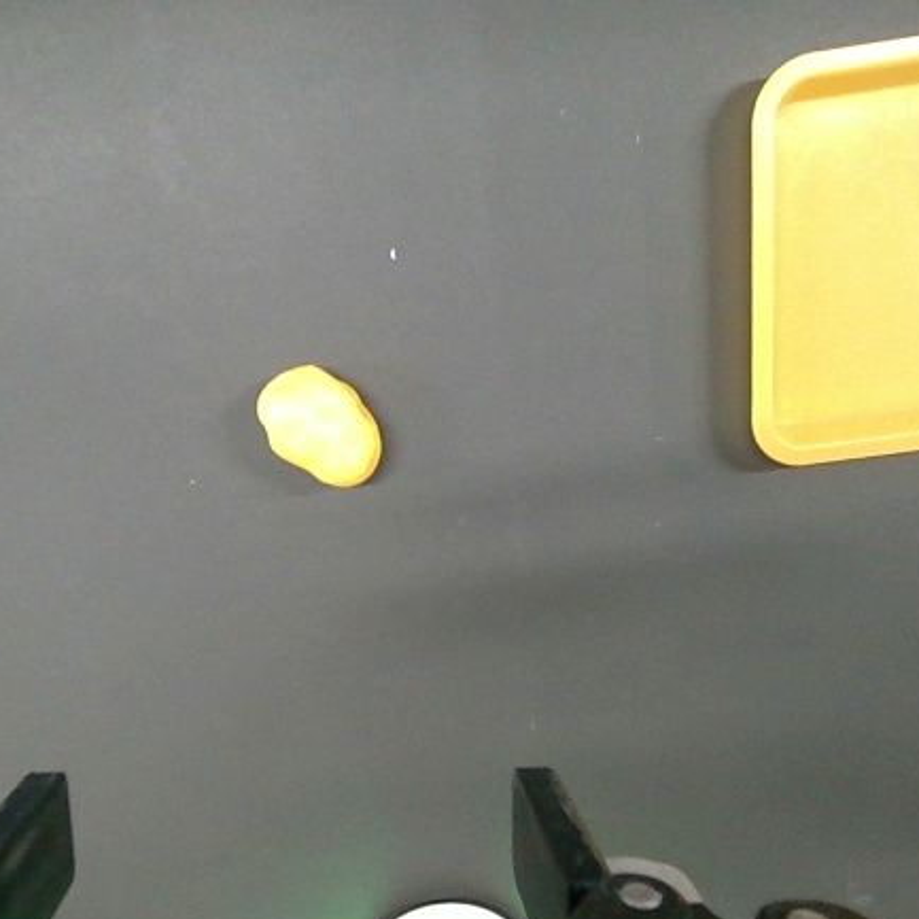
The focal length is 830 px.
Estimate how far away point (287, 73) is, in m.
0.536
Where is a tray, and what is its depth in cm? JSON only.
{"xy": [771, 274], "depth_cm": 54.6}
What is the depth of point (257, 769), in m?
0.686
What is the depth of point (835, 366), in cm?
58.1
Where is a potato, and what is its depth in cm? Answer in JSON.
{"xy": [321, 425], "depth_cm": 55.3}
